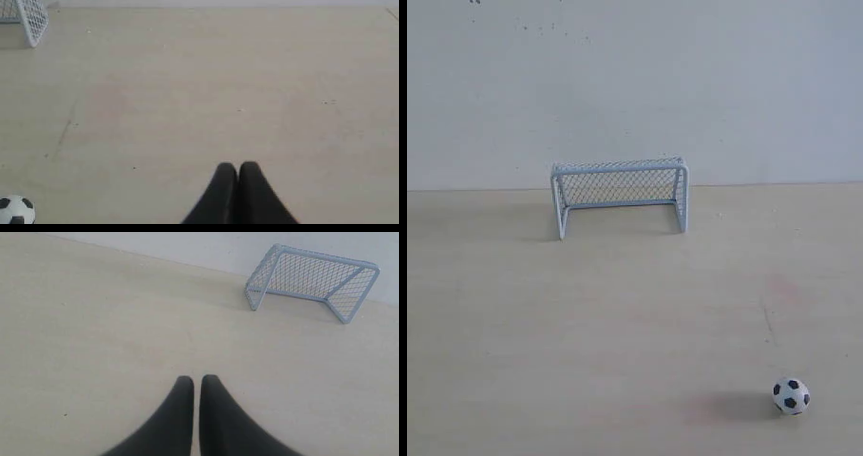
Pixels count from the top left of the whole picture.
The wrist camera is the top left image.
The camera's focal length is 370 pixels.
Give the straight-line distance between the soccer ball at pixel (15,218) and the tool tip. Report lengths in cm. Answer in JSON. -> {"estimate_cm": 23.8}
